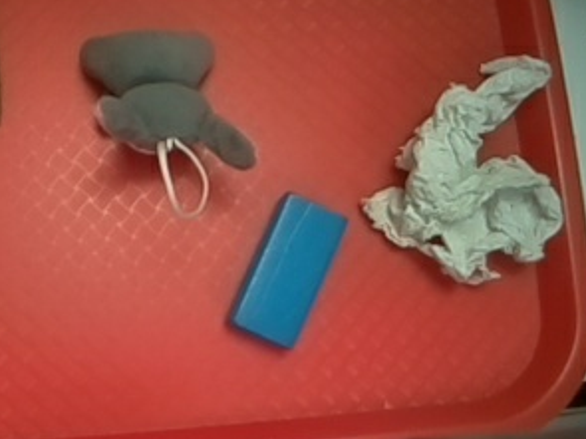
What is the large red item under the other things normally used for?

Carrying or holding things

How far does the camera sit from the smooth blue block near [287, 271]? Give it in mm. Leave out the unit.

277

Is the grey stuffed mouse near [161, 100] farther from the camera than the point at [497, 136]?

no

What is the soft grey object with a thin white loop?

It is a small stuffed toy.

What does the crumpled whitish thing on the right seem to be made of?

Paper

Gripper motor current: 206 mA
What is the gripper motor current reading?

The gripper motor current is 206 mA.

